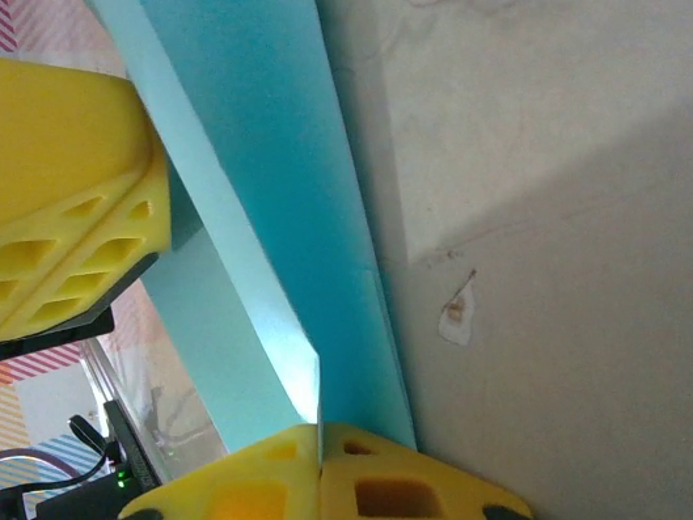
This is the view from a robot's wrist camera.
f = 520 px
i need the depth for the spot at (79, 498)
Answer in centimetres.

Looks like 30.8 centimetres.

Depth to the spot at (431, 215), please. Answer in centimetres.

Roughly 6.8 centimetres.

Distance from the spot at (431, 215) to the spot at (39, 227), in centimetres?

5.7 centimetres or so.

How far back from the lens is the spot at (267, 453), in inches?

Roughly 3.1 inches from the viewpoint.

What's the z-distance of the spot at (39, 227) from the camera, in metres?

Approximately 0.074 metres.

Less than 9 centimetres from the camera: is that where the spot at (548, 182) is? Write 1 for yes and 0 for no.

1

